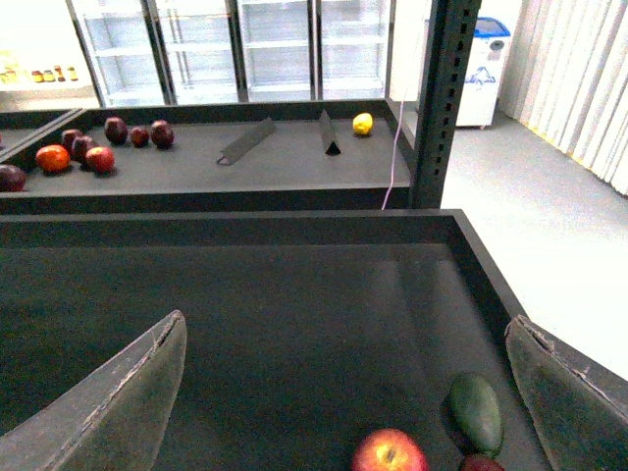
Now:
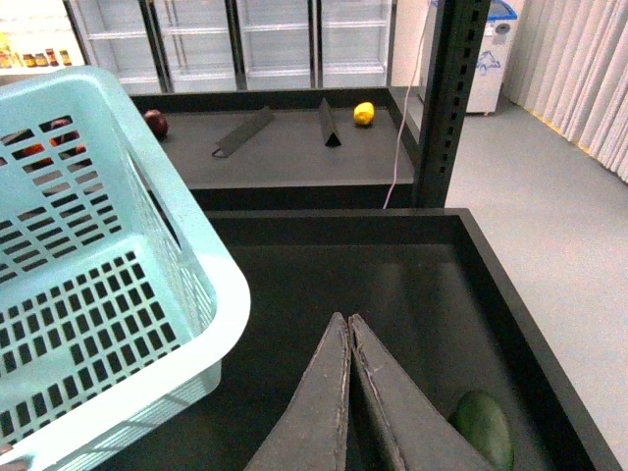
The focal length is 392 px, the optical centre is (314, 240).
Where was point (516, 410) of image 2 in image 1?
[507, 392]
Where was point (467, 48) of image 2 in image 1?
[457, 58]
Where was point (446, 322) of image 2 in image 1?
[442, 314]
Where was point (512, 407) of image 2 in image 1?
[503, 390]
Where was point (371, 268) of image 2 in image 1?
[369, 265]
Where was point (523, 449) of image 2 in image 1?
[513, 427]
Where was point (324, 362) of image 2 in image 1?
on the gripper
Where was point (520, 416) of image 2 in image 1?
[511, 398]
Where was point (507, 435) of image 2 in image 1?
[498, 412]
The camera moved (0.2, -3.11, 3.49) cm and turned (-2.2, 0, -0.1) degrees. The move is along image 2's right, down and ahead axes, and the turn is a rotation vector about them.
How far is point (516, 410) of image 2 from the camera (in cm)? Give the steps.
Match in image 1: (507, 392)
Lens distortion: small
With the camera's turn undone = (507, 392) rotated by (2.2, 0, 0.1) degrees = (504, 375)
Shift in y = 375 - 410 = -35 px
Pixels from centre = 375 - 240 = 135 px
Depth = (focal length × move down - pixels from centre × move ahead) / shift = (392 × (-3.11) - 135 × 3.49) / (-35) = (-1219.12 - 471.15) / (-35) = -1690.27 / (-35) = 48.3 cm
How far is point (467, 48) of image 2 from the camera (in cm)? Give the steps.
Match in image 1: (457, 58)
Lens distortion: small
With the camera's turn undone = (457, 58) rotated by (2.2, 0, 0.1) degrees = (460, 40)
Shift in y = 40 - 48 = -8 px, too small to triangulate
Estimated depth ≈ 61.2 cm
